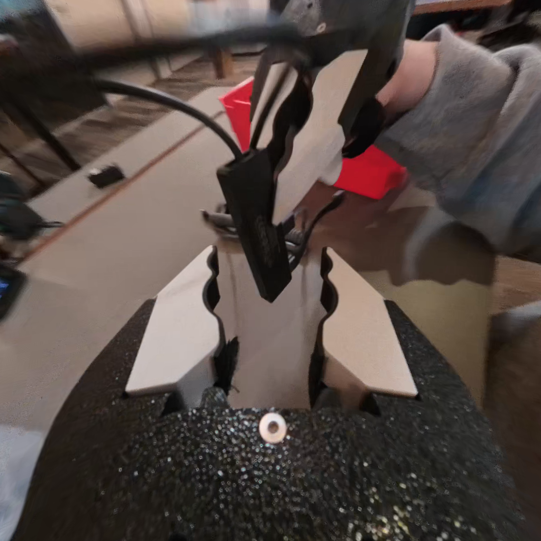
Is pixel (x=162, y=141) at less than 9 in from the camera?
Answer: nope
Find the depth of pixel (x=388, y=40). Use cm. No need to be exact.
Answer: 12 cm from the camera.
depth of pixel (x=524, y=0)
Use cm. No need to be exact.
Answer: Looks like 176 cm.
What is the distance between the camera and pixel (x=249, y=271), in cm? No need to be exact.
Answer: It's 28 cm away.
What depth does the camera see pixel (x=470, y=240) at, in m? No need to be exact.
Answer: Pixel (x=470, y=240) sits about 0.26 m away.
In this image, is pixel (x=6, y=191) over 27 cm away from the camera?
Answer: yep
